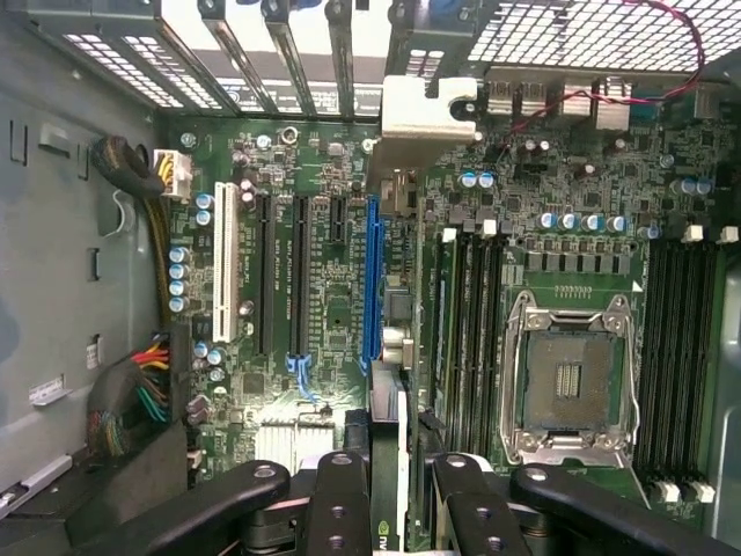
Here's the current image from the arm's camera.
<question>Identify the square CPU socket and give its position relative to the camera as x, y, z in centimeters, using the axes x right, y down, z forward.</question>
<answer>(11.8, 5.4, 26.4)</answer>
